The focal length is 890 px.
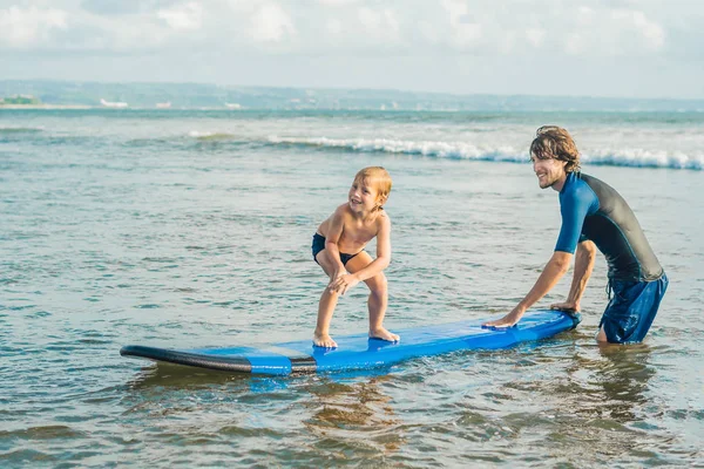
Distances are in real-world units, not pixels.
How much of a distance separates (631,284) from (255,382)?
270cm

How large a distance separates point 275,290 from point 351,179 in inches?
474

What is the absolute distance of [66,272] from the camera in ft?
27.4

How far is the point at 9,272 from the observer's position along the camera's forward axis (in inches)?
325

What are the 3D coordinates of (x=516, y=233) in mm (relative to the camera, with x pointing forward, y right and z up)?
(11289, 2089, 7)

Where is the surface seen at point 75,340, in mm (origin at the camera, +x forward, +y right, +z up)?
(6070, -1882, -723)

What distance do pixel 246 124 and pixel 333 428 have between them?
5572 centimetres

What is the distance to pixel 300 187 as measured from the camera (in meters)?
17.5

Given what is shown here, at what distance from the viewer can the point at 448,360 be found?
5.81 meters

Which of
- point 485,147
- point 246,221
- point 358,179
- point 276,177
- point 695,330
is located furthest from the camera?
point 485,147

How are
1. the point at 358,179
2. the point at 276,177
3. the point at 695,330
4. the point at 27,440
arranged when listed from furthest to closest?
the point at 276,177 > the point at 695,330 > the point at 358,179 > the point at 27,440

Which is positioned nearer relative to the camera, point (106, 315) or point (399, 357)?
point (399, 357)

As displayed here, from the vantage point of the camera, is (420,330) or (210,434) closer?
(210,434)

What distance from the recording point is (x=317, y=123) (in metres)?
60.5

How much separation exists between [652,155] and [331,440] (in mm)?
22303

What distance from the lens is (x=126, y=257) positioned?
928 cm

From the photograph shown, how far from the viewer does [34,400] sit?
479 cm

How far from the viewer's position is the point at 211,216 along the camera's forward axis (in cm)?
1265

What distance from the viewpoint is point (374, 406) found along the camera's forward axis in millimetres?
4875

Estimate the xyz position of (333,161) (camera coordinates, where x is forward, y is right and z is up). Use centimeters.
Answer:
(2653, -54, 218)

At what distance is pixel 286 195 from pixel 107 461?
1188cm

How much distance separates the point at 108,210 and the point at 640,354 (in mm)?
9118
